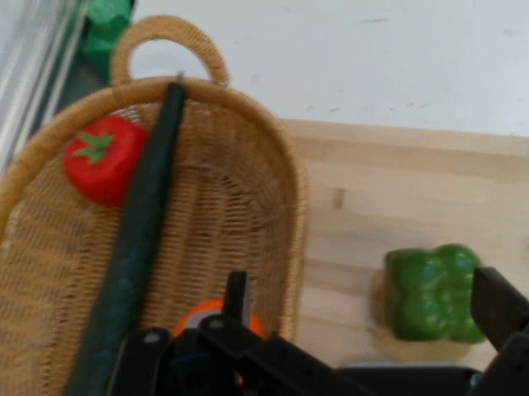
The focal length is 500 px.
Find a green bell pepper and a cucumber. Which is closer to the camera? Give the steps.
Green bell pepper: pixel (431, 282), depth: about 30.6 cm
Cucumber: pixel (116, 308), depth: about 37.0 cm
Depths: 30.6 < 37.0
Closer to the camera: green bell pepper
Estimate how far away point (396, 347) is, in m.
0.363
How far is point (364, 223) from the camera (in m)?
0.414
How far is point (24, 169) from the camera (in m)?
0.429
